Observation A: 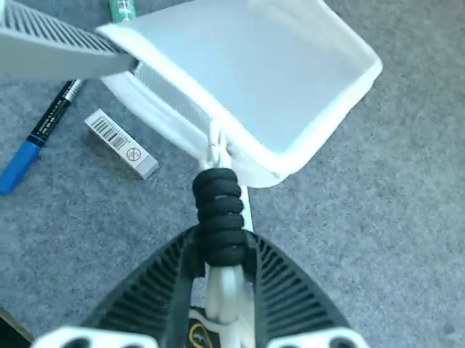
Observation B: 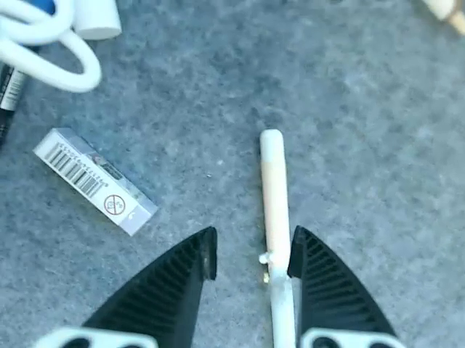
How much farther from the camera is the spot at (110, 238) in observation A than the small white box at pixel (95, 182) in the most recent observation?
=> 8.4 cm
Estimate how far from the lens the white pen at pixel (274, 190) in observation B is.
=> 16.6 cm
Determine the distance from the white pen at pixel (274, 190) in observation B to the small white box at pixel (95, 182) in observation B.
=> 8.5 cm
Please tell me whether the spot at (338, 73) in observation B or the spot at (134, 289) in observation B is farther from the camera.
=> the spot at (338, 73) in observation B
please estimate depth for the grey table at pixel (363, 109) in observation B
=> 16.6 cm
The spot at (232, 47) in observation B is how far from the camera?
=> 15.8 cm
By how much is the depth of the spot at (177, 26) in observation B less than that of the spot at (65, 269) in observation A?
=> 6.8 cm
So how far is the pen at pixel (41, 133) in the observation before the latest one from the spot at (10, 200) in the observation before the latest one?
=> 5.0 cm
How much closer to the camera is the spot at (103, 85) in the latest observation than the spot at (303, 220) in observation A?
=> 10.6 cm
